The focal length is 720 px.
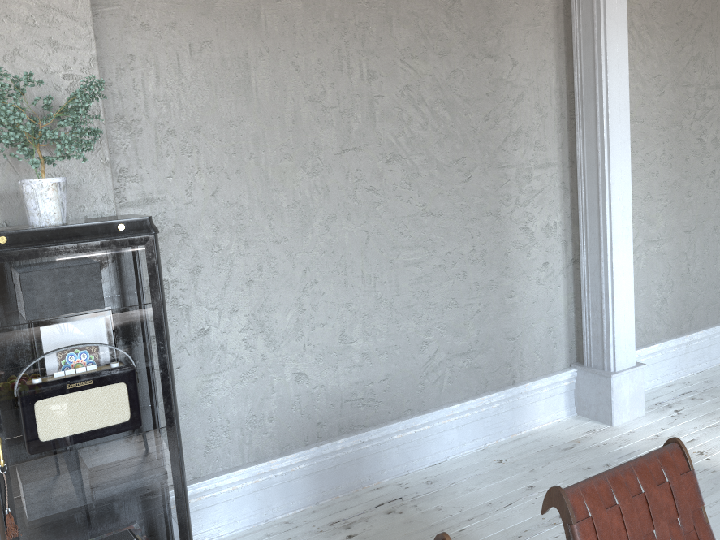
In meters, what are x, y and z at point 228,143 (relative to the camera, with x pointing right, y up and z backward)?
(-0.56, 0.54, -3.07)

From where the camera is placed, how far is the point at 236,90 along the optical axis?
307cm

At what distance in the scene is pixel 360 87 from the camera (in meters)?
3.37

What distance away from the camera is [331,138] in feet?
10.9

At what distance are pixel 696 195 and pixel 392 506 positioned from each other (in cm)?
298

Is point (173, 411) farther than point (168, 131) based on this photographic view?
No

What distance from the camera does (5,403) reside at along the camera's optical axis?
7.08ft

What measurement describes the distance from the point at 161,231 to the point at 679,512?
213cm

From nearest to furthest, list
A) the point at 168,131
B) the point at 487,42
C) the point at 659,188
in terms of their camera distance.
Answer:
1. the point at 168,131
2. the point at 487,42
3. the point at 659,188

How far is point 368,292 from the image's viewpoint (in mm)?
3494

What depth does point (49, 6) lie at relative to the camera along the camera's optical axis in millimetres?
2498

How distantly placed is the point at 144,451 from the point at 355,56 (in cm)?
198

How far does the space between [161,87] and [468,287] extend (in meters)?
1.84

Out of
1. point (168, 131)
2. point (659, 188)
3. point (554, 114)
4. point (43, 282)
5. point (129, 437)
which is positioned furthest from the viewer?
point (659, 188)

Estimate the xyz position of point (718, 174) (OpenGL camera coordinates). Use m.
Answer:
(2.45, 0.65, -4.83)

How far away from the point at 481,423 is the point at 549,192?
4.43ft

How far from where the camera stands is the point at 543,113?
397cm

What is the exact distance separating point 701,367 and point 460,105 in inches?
105

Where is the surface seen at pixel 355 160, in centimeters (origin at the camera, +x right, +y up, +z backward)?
(-2, 52, -339)

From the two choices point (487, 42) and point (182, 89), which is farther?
point (487, 42)

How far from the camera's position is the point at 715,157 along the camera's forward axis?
480 cm

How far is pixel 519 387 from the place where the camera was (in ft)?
13.1

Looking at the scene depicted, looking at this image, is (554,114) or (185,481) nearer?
(185,481)
